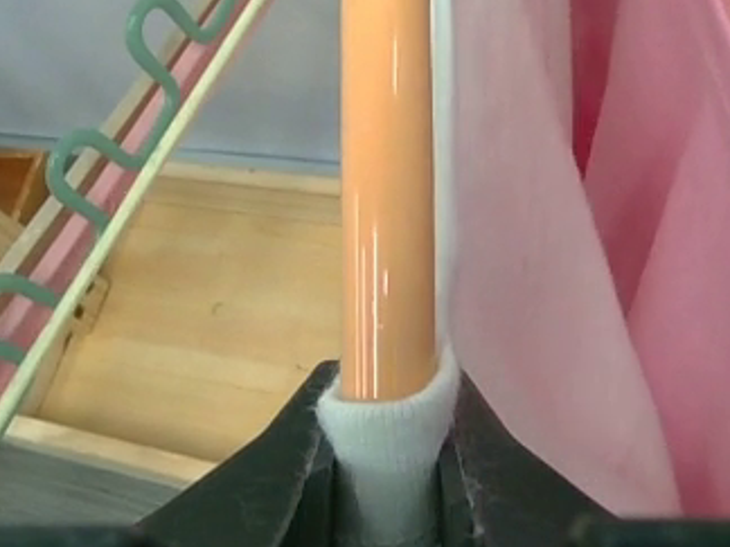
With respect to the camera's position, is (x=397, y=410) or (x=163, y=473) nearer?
(x=397, y=410)

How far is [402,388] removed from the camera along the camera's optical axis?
0.349ft

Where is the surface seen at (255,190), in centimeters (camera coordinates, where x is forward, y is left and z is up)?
(68.8, 8.4, 6.4)

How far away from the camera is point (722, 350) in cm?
23.2

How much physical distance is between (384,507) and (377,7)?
63mm

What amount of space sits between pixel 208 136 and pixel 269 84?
0.393 feet

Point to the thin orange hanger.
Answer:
[388,64]

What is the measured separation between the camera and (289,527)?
0.252 feet

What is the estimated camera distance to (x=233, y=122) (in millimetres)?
734

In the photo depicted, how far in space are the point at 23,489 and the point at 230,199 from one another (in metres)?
0.27

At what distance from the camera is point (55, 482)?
674mm

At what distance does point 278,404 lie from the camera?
0.64 m

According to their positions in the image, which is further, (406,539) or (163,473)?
(163,473)

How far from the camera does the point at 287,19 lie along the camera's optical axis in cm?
59.0

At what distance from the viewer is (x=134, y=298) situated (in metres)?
0.72

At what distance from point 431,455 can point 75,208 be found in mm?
192

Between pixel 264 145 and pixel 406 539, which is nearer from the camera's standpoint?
pixel 406 539

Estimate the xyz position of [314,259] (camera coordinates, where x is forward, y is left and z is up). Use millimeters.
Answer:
(685, 38, 10)
